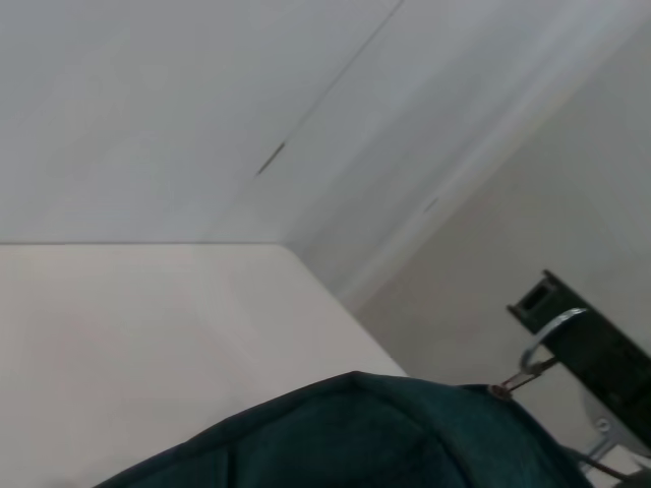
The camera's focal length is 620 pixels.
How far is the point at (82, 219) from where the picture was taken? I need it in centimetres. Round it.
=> about 49 cm
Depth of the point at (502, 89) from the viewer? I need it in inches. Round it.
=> about 39 in
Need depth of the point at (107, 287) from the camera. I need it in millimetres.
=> about 504 mm
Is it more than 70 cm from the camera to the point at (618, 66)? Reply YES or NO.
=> YES
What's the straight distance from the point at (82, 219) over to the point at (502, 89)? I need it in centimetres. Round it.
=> about 73 cm
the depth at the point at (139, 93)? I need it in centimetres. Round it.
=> about 41 cm
